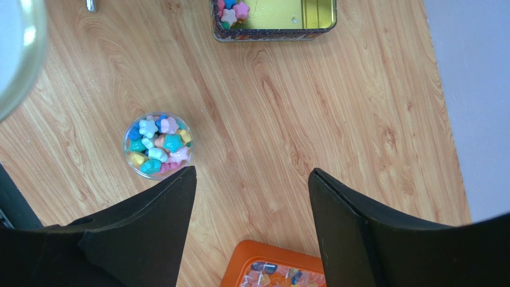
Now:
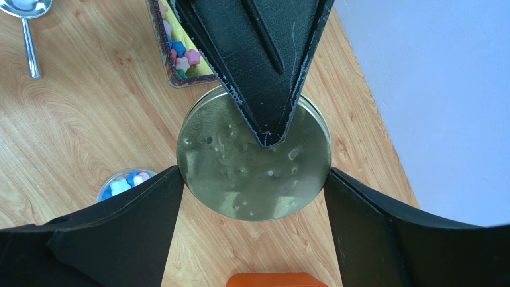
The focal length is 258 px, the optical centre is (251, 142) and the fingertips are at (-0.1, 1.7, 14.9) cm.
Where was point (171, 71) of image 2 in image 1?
[215, 20]
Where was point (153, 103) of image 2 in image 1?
[194, 53]
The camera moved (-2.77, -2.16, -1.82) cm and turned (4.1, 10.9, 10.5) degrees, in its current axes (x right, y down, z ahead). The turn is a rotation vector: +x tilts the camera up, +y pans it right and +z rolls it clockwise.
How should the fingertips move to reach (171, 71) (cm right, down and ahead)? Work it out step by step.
Same point in image 1: (215, 20)
Lens distortion: small
Corrected for the turn = (215, 20) rotated by (-4.1, -10.9, -10.5) degrees = (144, 49)
Shift in x = 144 − 171 = -27 px
Pixels from centre = 144 − 251 = -107 px
Depth = (focal length × move right − pixels from centre × move ahead) ÷ shift = (258 × (-2.77) − (-107) × (-1.82)) ÷ (-27) = (-714.66 − 194.74) ÷ (-27) = -909.4 ÷ (-27) = 33.7 cm
Right of the camera ≈ -10.6 cm
Down from the camera ≈ -9.4 cm
Offset = (right, down, depth) − fingertips = (-10.6, -9.4, 33.7) − (-0.1, 1.7, 14.9) = (-10.5, -11.1, 18.8) cm
Between the fingers? no
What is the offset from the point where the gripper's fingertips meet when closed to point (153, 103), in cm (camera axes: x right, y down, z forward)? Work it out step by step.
Same point in image 1: (194, 53)
Lens distortion: small
Corrected for the turn = (194, 53) rotated by (-4.1, -10.9, -10.5) degrees = (127, 85)
Shift in x = 127 − 153 = -26 px
Pixels from centre = 127 − 251 = -124 px
Depth = (focal length × move right − pixels from centre × move ahead) ÷ shift = (258 × (-2.77) − (-124) × (-1.82)) ÷ (-26) = (-714.66 − 225.68) ÷ (-26) = -940.34 ÷ (-26) = 36.2 cm
Right of the camera ≈ -13.9 cm
Down from the camera ≈ -5.5 cm
Offset = (right, down, depth) − fingertips = (-13.9, -5.5, 36.2) − (-0.1, 1.7, 14.9) = (-13.8, -7.2, 21.3) cm
Between the fingers? no
